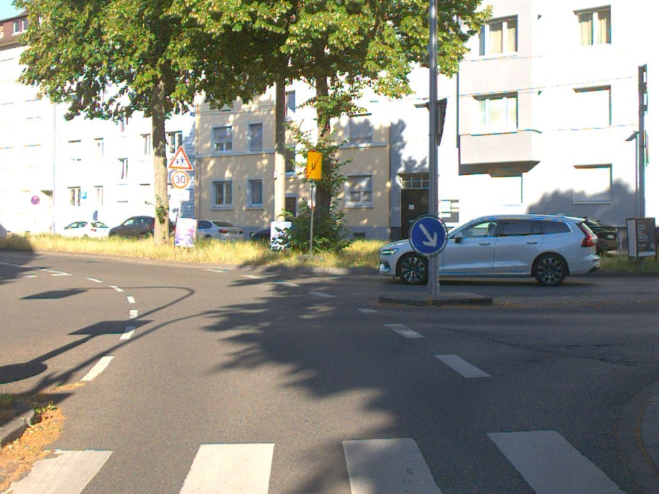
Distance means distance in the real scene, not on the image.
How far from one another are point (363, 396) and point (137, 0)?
78.4 ft

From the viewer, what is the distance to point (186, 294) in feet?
65.0

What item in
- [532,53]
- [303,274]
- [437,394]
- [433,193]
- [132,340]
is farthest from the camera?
[433,193]

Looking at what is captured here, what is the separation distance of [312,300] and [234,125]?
39783 millimetres

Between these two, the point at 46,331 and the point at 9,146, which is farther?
the point at 9,146

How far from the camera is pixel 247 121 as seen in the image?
2193 inches

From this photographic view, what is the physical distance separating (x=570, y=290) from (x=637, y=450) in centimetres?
1275

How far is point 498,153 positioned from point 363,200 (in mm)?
8976

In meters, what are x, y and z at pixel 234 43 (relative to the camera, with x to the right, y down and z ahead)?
(-2.85, -5.82, 30.04)

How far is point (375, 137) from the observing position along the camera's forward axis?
49.5m

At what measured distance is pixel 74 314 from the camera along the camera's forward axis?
15.9 meters

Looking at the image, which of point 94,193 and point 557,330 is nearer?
point 557,330

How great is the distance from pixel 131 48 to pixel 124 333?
20.0m

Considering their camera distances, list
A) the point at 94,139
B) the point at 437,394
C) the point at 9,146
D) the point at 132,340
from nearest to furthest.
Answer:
the point at 437,394 < the point at 132,340 < the point at 94,139 < the point at 9,146

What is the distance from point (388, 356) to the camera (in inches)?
417

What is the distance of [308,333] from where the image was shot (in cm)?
1278

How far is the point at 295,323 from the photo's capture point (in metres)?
13.8

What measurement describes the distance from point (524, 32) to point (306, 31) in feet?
61.7

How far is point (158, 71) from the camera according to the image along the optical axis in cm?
3616

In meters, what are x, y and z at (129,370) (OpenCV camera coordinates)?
(-1.95, 1.15, 9.95)

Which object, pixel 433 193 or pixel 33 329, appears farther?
pixel 433 193

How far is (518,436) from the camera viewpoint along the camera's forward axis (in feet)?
22.4

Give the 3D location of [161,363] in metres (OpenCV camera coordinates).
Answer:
(-1.72, 1.13, 10.46)
